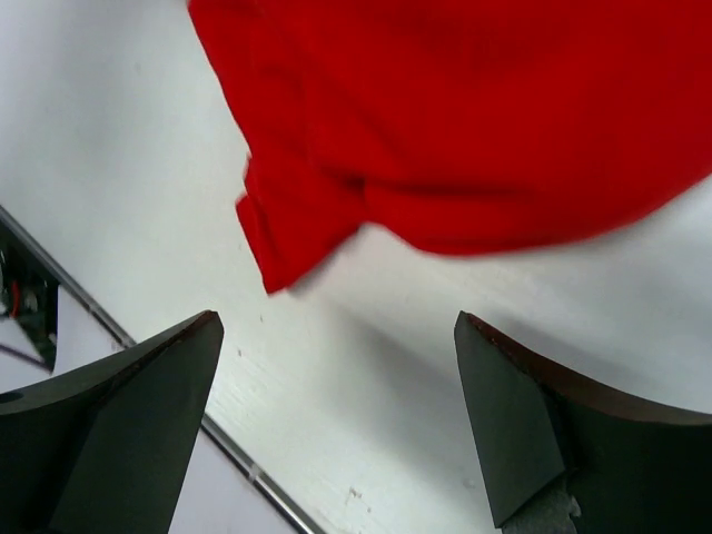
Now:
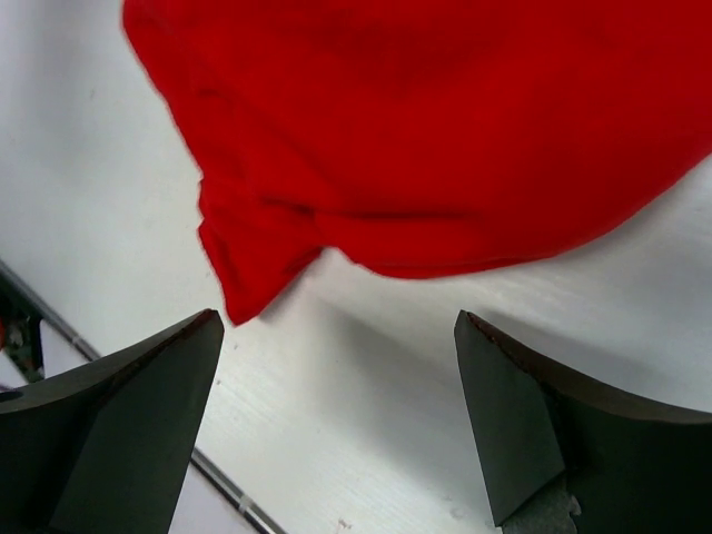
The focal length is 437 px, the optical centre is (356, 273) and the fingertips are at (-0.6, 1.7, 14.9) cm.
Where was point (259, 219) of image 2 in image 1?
[306, 193]
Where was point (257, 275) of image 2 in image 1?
[295, 246]
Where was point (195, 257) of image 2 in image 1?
[230, 230]
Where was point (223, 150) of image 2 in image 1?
[276, 127]
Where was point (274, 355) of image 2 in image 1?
[299, 328]
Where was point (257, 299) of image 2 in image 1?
[292, 270]
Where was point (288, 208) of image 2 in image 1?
[340, 181]
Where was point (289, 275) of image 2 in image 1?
[327, 247]
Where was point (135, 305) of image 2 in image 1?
[160, 275]
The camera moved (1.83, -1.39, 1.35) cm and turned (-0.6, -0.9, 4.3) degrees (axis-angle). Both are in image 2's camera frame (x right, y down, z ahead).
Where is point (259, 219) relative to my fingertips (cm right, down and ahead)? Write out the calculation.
Same point in image 1: (306, 193)
Lens distortion: small
With the camera's turn undone = (306, 193) rotated by (0.6, 0.9, -4.3) degrees = (307, 192)
Disparity in x = 307 - 259 = 48 px
Pixels from centre = 307 - 356 = -49 px
Depth = (focal length · move right - pixels from centre · move ahead) / disparity = (437 · 1.83 - (-49) · 1.35) / 48 = (799.71 - (-66.15)) / 48 = 865.86 / 48 = 18.0 cm
Right of the camera = (x - centre x) · depth / focal length = (259 - 356) · 18.0 / 437 = -4.0 cm
Down from the camera = (y - centre y) · depth / focal length = (219 - 273) · 18.0 / 437 = -2.2 cm
From the fingertips = (right, down, depth) - fingertips = (-4.0, -2.2, 18.0) - (-0.6, 1.7, 14.9) = (-3.4, -3.9, 3.1) cm
Would closing now pinch that exact spot? no
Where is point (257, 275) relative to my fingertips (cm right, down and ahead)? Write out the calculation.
Same point in image 1: (295, 246)
Lens distortion: small
With the camera's turn undone = (295, 246) rotated by (0.6, 0.9, -4.3) degrees = (300, 246)
Disparity in x = 300 - 257 = 43 px
Pixels from centre = 300 - 356 = -56 px
Depth = (focal length · move right - pixels from centre · move ahead) / disparity = (437 · 1.83 - (-56) · 1.35) / 43 = (799.71 - (-75.6)) / 43 = 875.31 / 43 = 20.4 cm
Right of the camera = (x - centre x) · depth / focal length = (257 - 356) · 20.4 / 437 = -4.6 cm
Down from the camera = (y - centre y) · depth / focal length = (275 - 273) · 20.4 / 437 = 0.1 cm
From the fingertips = (right, down, depth) - fingertips = (-4.6, 0.1, 20.4) - (-0.6, 1.7, 14.9) = (-4.0, -1.6, 5.5) cm
Would closing now pinch that exact spot? no
